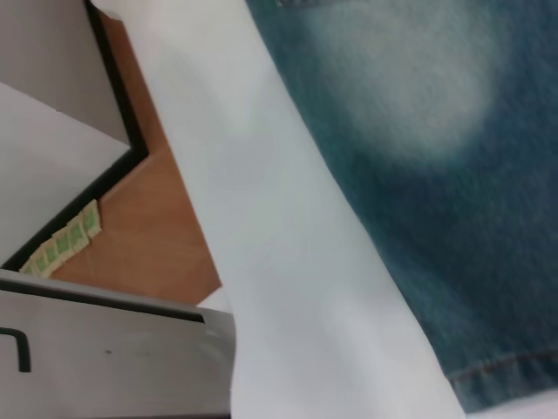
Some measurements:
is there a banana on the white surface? no, there isn't
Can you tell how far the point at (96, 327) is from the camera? 56.4 cm
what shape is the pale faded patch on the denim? a soft, roughly oval blob
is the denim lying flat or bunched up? the denim is lying flat.
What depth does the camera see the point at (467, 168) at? 26.4 cm
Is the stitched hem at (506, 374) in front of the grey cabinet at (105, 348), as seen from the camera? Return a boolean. true
